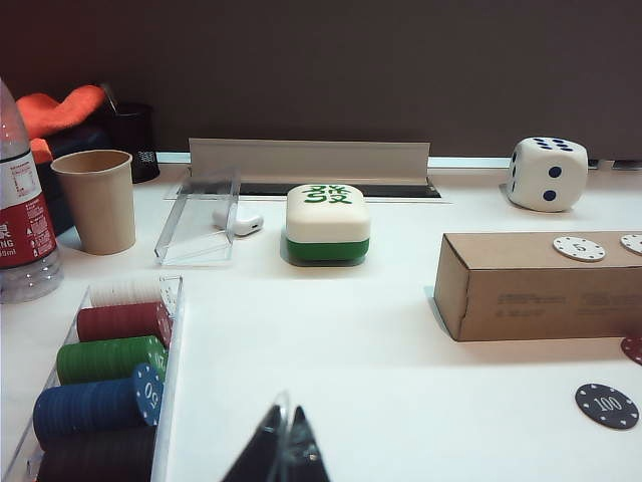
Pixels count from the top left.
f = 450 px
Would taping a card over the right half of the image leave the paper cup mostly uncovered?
yes
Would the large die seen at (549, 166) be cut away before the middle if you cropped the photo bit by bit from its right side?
yes
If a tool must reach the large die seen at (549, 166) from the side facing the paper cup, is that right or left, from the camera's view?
left
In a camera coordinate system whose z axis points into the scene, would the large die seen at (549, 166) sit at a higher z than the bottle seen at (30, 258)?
yes
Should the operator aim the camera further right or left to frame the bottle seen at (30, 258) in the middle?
left
